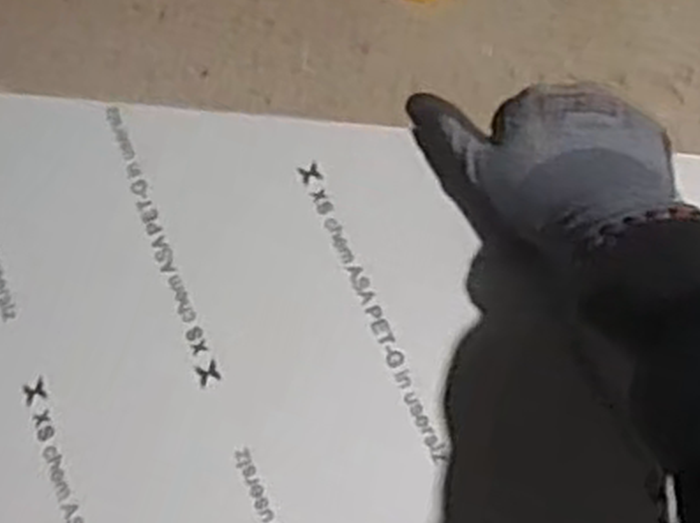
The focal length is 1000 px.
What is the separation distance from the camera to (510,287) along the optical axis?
0.528m

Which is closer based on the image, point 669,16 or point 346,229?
point 346,229

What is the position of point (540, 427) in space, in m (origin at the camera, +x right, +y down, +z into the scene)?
(0.093, 0.079, 0.512)

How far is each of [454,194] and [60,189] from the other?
22.0cm

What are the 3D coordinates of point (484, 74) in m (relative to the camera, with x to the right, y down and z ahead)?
(0.095, -0.133, 0.705)

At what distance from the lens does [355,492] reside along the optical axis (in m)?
0.507

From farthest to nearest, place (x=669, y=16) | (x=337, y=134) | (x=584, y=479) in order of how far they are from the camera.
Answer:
1. (x=669, y=16)
2. (x=337, y=134)
3. (x=584, y=479)

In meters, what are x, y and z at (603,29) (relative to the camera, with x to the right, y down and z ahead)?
(0.181, -0.166, 0.710)

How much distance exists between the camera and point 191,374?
1.723 ft

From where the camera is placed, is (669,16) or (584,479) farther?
(669,16)

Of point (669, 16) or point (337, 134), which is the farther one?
point (669, 16)

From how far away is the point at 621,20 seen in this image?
0.711 metres

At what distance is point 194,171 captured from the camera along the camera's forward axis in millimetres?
557

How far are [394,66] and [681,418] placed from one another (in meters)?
0.399

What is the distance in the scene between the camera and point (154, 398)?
52.2 centimetres

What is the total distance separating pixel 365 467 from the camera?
51.1 centimetres

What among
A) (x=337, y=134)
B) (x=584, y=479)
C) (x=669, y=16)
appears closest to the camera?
(x=584, y=479)

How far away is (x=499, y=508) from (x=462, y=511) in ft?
0.058

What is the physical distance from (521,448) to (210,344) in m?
0.164

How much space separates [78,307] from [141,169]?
0.084 metres

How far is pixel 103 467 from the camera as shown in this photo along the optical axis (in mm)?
513

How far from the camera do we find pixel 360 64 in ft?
2.339

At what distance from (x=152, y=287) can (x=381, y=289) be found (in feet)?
0.401
